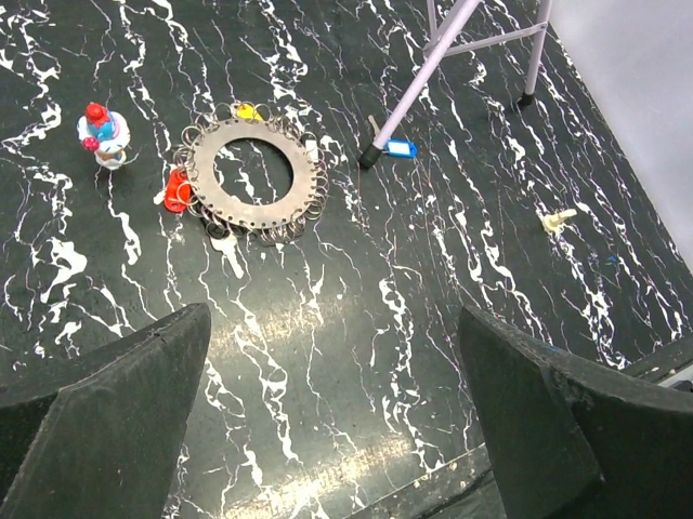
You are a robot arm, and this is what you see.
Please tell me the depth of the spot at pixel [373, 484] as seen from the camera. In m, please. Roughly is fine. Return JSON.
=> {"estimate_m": 0.40}
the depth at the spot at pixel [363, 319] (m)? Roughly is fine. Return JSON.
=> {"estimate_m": 0.45}
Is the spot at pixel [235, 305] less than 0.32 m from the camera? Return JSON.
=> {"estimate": false}
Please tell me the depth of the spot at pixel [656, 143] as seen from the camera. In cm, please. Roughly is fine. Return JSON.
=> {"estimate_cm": 73}
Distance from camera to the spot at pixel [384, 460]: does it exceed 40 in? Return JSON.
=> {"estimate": false}
